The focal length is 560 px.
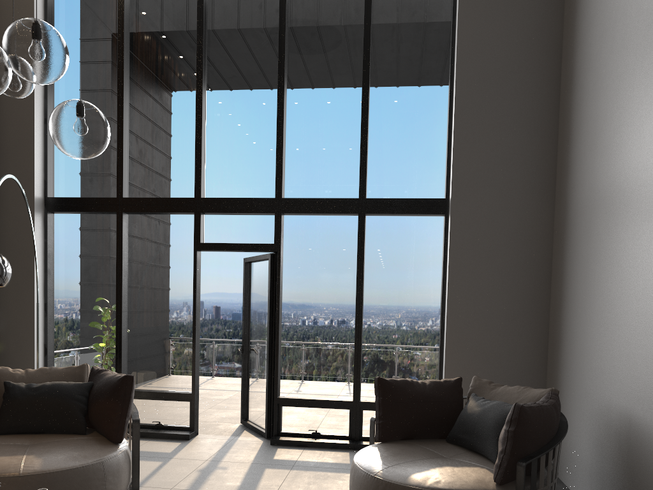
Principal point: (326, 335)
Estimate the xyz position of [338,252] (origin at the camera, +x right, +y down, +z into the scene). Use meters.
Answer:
(0.13, -0.85, 5.76)

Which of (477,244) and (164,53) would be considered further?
(164,53)

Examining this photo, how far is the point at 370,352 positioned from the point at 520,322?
1493 millimetres

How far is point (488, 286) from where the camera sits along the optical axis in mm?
5330

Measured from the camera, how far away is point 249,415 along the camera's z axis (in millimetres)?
6520

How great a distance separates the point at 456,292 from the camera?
17.6 feet

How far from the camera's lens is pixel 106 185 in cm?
603

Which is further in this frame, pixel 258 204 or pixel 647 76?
pixel 258 204

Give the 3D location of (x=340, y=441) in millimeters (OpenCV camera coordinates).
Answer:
(146, 1071, 5679)

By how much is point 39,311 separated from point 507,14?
218 inches

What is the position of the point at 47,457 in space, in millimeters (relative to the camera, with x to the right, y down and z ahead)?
(-1798, 785, 3598)

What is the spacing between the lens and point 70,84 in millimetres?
6020

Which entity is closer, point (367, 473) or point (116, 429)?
point (367, 473)

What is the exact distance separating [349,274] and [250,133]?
5.89 feet

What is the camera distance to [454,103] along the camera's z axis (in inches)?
208

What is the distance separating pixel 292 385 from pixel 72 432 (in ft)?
7.56

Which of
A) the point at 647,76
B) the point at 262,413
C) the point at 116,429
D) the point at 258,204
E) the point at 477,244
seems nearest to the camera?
the point at 647,76

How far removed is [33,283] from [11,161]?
1299 mm

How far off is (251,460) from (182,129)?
3.52 m

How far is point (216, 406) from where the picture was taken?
7.77m

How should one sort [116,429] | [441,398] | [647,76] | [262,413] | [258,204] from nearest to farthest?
[647,76] → [116,429] → [441,398] → [258,204] → [262,413]

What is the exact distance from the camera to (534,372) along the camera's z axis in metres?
5.32

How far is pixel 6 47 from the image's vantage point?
1.97 meters
